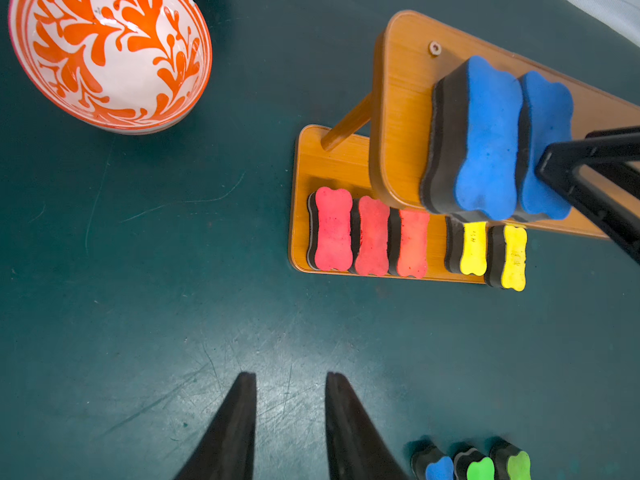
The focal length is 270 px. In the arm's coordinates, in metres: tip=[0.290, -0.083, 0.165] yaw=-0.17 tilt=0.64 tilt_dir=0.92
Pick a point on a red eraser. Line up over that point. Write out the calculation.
Red eraser: at (330, 256)
Going straight down, the gripper lands at: (236, 312)
Gap right in the image: about 0.078 m
Gap up in the image: about 0.047 m
Image right, in the arm's axes = (cos(yaw), sin(yaw)) = (cos(-0.17), sin(-0.17)) = (0.986, -0.169)
Image up, in the arm's axes = (-sin(yaw), cos(yaw)) = (0.169, 0.986)
Move = gap right * image right + gap up * image up = 0.078 * (0.986, -0.169) + 0.047 * (0.169, 0.986) = (0.085, 0.033) m
Target = tip + move = (0.290, -0.083) + (0.085, 0.033) = (0.375, -0.050) m
Distance to move = sqrt(0.085^2 + 0.033^2) = 0.091 m
Lined up to begin with (within 0.02 m)? 0.091 >= 0.02, so no
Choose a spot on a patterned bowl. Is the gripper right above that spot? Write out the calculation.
Patterned bowl: at (116, 58)
Going straight down, the gripper lands at: (236, 312)
Gap right in the image: about -0.095 m
Gap up in the image: about 0.190 m
Image right, in the arm's axes = (cos(yaw), sin(yaw)) = (cos(-0.17), sin(-0.17)) = (0.986, -0.169)
Image up, in the arm's axes = (-sin(yaw), cos(yaw)) = (0.169, 0.986)
Move = gap right * image right + gap up * image up = -0.095 * (0.986, -0.169) + 0.190 * (0.169, 0.986) = (-0.062, 0.203) m
Target = tip + move = (0.290, -0.083) + (-0.062, 0.203) = (0.228, 0.120) m
Distance to move = sqrt((-0.062)^2 + 0.203^2) = 0.212 m
Lined up (within 0.02 m)? 0.212 >= 0.02, so no
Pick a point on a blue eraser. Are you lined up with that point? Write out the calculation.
Blue eraser: at (467, 183)
Going straight down, the gripper lands at: (236, 312)
Gap right in the image: about 0.080 m
Gap up in the image: about 0.074 m
Image right, in the arm's axes = (cos(yaw), sin(yaw)) = (cos(-0.17), sin(-0.17)) = (0.986, -0.169)
Image up, in the arm's axes = (-sin(yaw), cos(yaw)) = (0.169, 0.986)
Move = gap right * image right + gap up * image up = 0.080 * (0.986, -0.169) + 0.074 * (0.169, 0.986) = (0.091, 0.059) m
Target = tip + move = (0.290, -0.083) + (0.091, 0.059) = (0.381, -0.024) m
Distance to move = sqrt(0.091^2 + 0.059^2) = 0.108 m
Lined up (within 0.02 m)? 0.108 >= 0.02, so no
